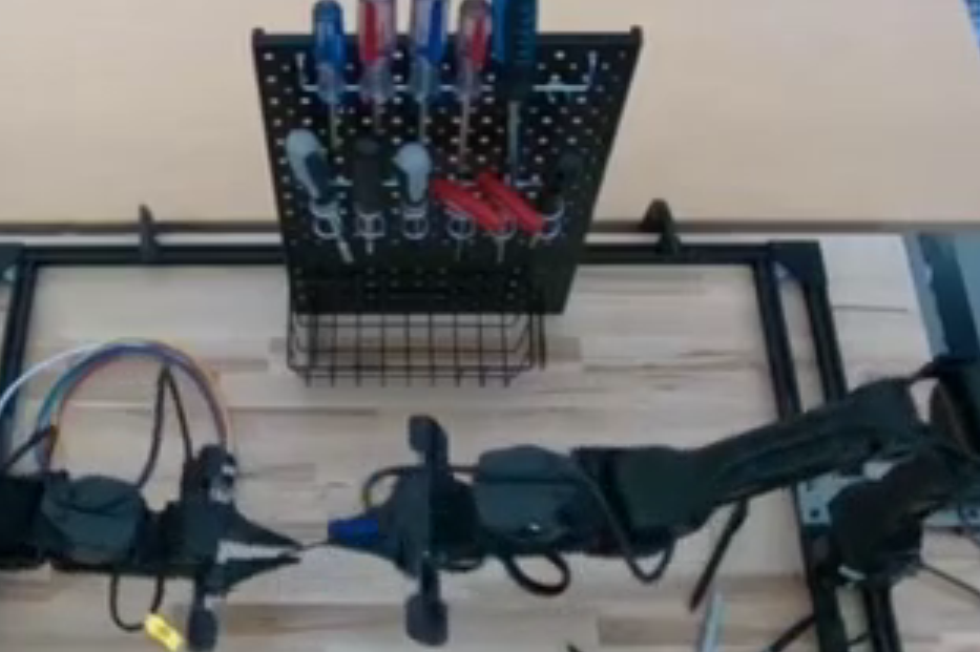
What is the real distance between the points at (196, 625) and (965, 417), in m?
0.606
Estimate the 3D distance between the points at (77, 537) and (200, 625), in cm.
13.9
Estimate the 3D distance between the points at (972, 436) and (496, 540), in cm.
33.7
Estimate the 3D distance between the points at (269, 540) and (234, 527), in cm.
4.1
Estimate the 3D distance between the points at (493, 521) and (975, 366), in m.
0.351
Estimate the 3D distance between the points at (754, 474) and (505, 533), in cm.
18.6
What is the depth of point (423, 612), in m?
0.761
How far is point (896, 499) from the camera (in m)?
0.832
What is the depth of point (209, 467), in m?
0.895
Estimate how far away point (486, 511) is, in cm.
77.8
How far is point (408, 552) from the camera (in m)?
0.801
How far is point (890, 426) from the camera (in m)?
0.658
